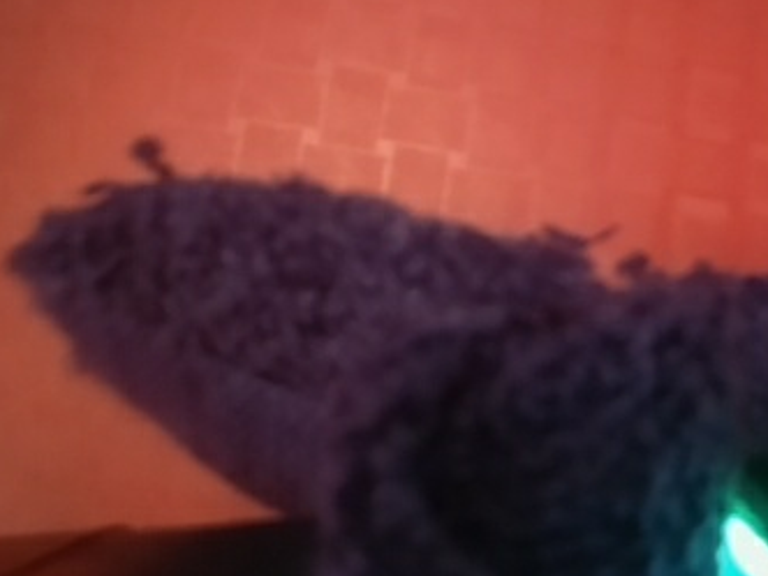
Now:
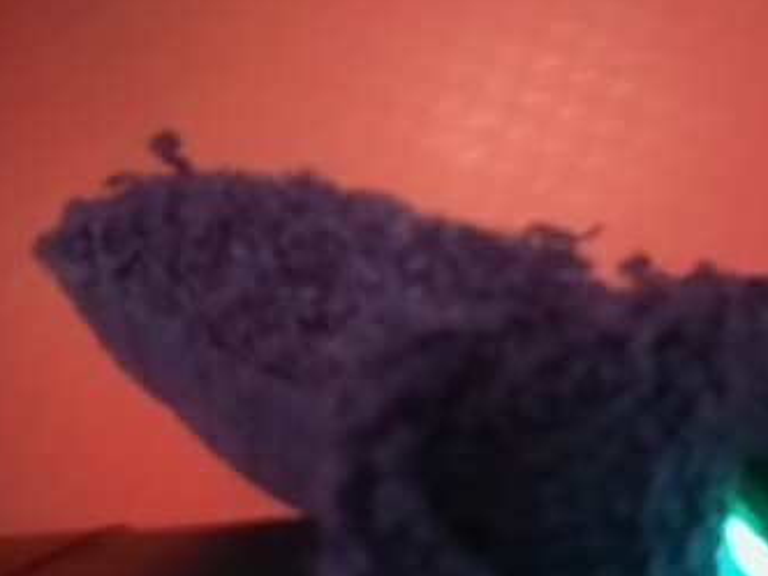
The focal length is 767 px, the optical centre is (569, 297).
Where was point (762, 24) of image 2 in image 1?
[231, 54]
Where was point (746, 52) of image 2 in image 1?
[206, 111]
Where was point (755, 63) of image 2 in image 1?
[228, 129]
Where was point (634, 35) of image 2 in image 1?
out of view
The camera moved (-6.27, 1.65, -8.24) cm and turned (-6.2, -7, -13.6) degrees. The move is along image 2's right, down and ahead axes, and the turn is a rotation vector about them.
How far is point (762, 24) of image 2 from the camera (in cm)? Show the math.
Match in image 1: (231, 54)
Lens distortion: small
Without the rotation = (231, 54) rotated by (6.2, 7, 13.6) degrees = (400, -92)
Shift in x = 400 - 762 = -362 px
Pixels from centre = 400 - 569 = -169 px
Depth = (focal length * move right - pixels from centre * move ahead) / shift = (767 * (-6.27) - (-169) * (-8.24)) / (-362) = (-4809.09 - 1392.56) / (-362) = -6201.65 / (-362) = 17.1 cm
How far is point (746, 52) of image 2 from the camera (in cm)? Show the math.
Match in image 1: (206, 111)
Lens distortion: small
Without the rotation = (206, 111) rotated by (6.2, 7, 13.6) degrees = (365, -38)
Shift in x = 365 - 746 = -381 px
Pixels from centre = 365 - 569 = -204 px
Depth = (focal length * move right - pixels from centre * move ahead) / shift = (767 * (-6.27) - (-204) * (-8.24)) / (-381) = (-4809.09 - 1680.96) / (-381) = -6490.05 / (-381) = 17.0 cm
